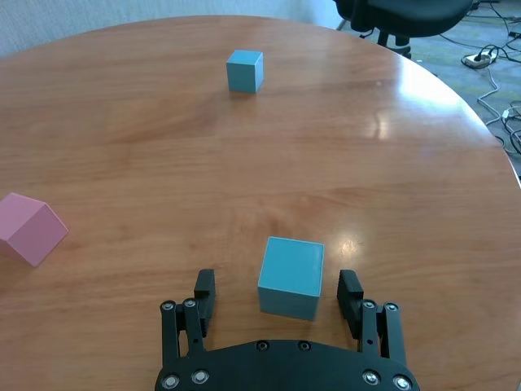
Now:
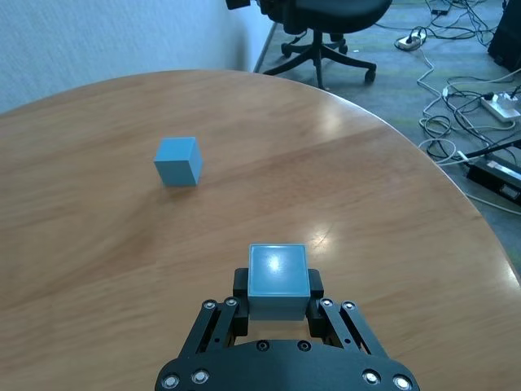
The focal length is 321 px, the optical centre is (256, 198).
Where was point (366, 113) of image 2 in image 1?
[415, 65]
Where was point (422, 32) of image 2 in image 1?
[494, 51]
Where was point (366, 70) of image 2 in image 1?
hidden
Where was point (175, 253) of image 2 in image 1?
[231, 132]
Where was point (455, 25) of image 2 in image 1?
out of view
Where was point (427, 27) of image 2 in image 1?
[501, 47]
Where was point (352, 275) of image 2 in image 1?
[376, 166]
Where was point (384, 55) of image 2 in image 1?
[448, 69]
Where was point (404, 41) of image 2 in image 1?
[472, 58]
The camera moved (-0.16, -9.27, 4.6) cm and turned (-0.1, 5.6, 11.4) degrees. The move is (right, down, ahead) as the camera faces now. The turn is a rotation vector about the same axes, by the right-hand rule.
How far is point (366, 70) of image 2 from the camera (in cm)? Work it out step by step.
Same point in image 1: hidden, so can't triangulate
Estimated depth ≈ 179.3 cm
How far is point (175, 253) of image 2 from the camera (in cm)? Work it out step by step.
Same point in image 1: (231, 132)
Lens distortion: small
Corrected for the turn = (231, 132) rotated by (0.1, -5.6, -11.4) degrees = (186, 140)
Shift in y = 140 - 253 = -113 px
Pixels from centre = 140 - 198 = -58 px
Depth = (focal length · move down - pixels from centre · move ahead) / shift = (321 · (-9.27) - (-58) · 4.6) / (-113) = (-2975.67 - (-266.8)) / (-113) = -2708.87 / (-113) = 24.0 cm
